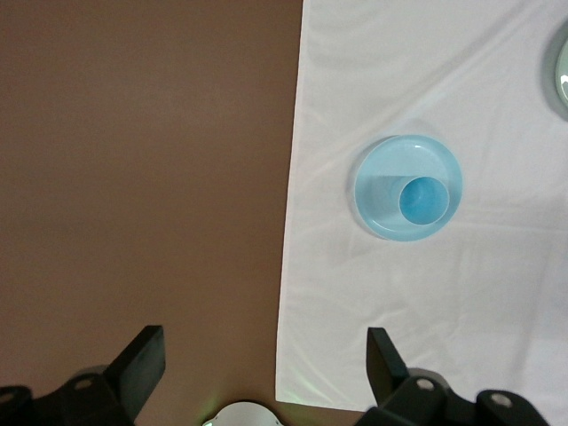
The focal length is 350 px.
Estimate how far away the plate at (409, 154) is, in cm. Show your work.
Actual span: about 18.6 cm
Edges: (354, 188), (461, 188)
Span in the image = 461 - 354 = 107 px
Distance = focal length * actual span / span in the image = 350 * 18.6 / 107 = 60.8 cm
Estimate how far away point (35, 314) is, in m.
0.67
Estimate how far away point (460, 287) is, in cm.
63.3
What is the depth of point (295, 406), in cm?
69.9
